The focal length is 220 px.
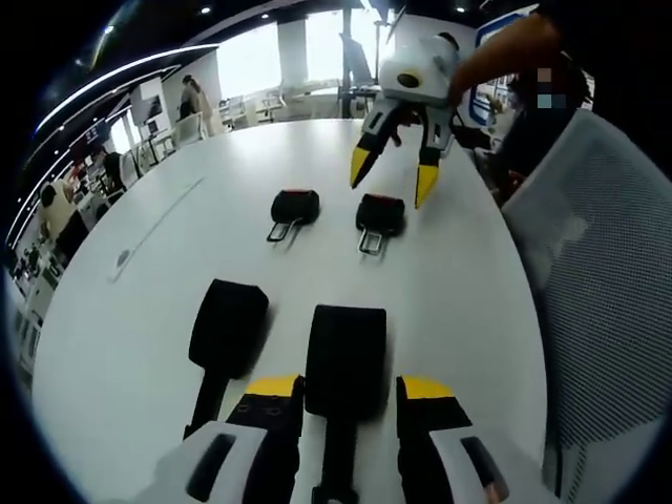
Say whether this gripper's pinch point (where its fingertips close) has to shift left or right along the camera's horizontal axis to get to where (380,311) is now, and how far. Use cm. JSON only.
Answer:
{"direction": "right", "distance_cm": 2.0}

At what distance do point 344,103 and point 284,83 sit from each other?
9.934 ft

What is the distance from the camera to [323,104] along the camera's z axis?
5.236 ft

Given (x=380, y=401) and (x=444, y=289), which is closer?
(x=380, y=401)

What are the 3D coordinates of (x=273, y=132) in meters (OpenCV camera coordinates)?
(-0.220, -0.416, 0.556)

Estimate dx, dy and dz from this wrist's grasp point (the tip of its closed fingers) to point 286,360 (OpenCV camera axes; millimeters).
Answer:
(-49, 11, 41)

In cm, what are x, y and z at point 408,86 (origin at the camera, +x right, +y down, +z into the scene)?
(6.7, -19.5, 17.0)

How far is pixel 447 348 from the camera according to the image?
0.16 meters

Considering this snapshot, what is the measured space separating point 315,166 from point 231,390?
1.172 feet

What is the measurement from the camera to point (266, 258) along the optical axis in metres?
0.22

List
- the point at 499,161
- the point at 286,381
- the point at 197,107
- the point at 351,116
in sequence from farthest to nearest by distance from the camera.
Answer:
the point at 197,107, the point at 351,116, the point at 499,161, the point at 286,381

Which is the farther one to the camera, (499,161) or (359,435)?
(499,161)

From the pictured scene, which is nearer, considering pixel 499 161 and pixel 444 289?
pixel 444 289

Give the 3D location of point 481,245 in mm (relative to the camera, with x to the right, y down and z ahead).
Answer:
(159, -29, 226)

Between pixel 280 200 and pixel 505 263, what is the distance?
10.83 inches

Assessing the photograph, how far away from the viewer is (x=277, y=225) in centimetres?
25.6

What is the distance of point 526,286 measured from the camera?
0.19 metres

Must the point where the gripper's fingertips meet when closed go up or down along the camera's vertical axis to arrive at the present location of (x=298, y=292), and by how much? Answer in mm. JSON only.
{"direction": "up", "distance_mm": 38}

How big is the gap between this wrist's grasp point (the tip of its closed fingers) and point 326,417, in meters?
0.05

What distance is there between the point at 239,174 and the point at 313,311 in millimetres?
340

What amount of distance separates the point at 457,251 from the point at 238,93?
13.821 feet

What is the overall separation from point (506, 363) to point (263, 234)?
286 millimetres

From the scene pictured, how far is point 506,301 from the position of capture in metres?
0.18

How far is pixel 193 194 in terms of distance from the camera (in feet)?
1.14

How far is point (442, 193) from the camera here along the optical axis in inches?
11.58

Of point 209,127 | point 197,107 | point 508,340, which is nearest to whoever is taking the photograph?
point 508,340

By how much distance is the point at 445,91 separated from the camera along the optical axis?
15.9cm
